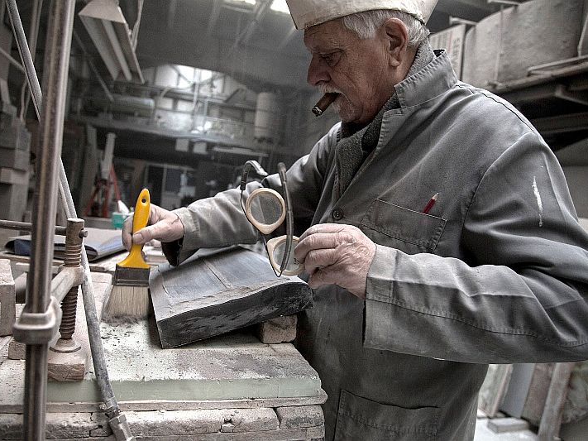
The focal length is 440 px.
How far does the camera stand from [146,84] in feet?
28.4

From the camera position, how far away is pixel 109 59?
4048 millimetres

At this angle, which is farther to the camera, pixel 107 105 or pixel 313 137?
pixel 107 105

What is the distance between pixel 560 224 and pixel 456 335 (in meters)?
0.34

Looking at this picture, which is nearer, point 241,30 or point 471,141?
point 471,141

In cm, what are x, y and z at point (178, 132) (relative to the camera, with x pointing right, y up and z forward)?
(-236, 179, 897)

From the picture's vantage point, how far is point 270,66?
367cm

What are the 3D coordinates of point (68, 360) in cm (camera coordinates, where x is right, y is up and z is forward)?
(-42, -26, 81)

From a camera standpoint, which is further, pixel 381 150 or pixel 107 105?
pixel 107 105

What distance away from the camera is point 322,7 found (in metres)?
1.14

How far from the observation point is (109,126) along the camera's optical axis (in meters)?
8.76

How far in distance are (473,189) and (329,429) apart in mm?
744

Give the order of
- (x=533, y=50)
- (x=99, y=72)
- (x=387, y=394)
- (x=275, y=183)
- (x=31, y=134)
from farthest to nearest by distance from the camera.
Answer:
(x=99, y=72) → (x=31, y=134) → (x=533, y=50) → (x=275, y=183) → (x=387, y=394)

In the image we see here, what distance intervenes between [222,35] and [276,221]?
2.06 m

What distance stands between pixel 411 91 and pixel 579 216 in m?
3.12

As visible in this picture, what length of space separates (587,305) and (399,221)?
433 mm

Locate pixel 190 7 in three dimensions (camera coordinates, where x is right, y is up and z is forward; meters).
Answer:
(-0.54, 1.12, 2.30)

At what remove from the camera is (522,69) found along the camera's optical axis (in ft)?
11.0

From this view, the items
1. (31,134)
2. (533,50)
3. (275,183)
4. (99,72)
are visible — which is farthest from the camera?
(99,72)

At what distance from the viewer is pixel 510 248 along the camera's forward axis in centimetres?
96

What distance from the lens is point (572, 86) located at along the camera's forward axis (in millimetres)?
3188

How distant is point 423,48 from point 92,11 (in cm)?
221

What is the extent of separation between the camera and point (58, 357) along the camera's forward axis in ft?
2.69
